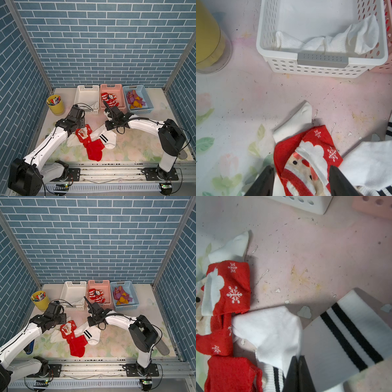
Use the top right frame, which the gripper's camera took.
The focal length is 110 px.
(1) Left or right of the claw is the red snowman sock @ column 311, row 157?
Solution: Right, judging by the image.
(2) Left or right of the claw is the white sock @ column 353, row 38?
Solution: Right, judging by the image.
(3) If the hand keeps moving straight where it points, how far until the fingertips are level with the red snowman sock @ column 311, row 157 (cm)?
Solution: Approx. 6.8 cm.
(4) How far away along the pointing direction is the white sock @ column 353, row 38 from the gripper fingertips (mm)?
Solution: I'd say 191 mm.
